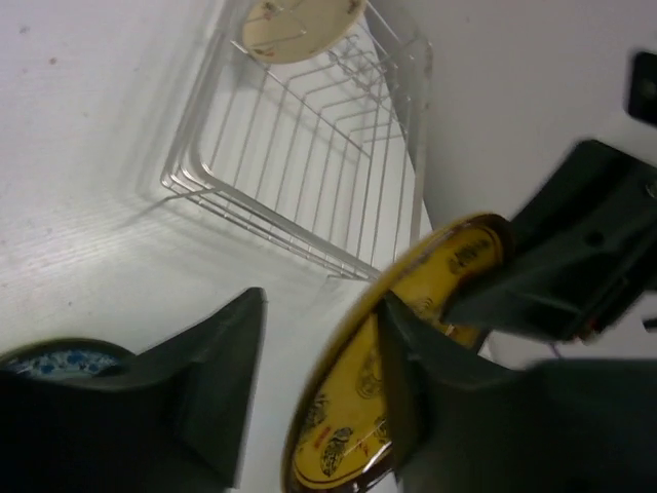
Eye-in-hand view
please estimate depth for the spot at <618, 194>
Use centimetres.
About 18.9 centimetres.
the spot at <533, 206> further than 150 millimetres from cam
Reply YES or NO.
YES.
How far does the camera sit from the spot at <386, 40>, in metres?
About 0.744 metres.
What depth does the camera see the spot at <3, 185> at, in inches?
About 11.3 inches.
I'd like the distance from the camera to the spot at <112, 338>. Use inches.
About 12.9 inches.
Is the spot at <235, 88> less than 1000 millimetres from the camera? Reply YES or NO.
YES.
